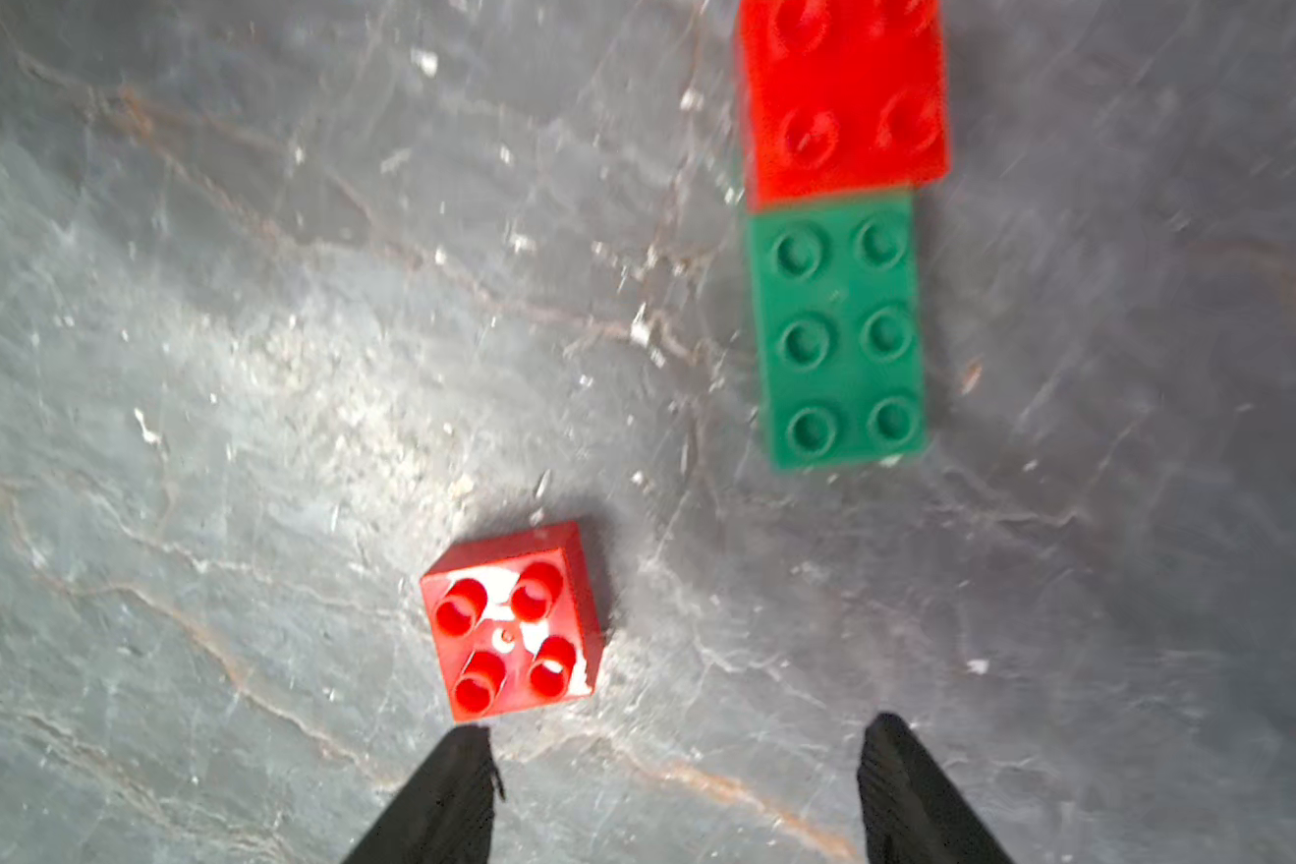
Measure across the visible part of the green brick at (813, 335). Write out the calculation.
Actual size ≈ 3.1 cm
Edges: (757, 340), (919, 326)
Size in the image = √((919 − 757)² + (340 − 326)²) = 163 px
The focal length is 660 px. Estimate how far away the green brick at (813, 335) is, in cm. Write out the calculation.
Distance from the camera = focal length × actual size ÷ size in the image = 660 × 3.1 ÷ 163 = 12.6 cm
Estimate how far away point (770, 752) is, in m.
0.16
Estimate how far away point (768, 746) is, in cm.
16.4
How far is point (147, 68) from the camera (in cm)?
14.6
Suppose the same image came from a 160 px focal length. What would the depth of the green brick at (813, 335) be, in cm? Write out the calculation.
Distance from the camera = focal length × actual size ÷ size in the image = 160 × 3.1 ÷ 163 = 3.0 cm
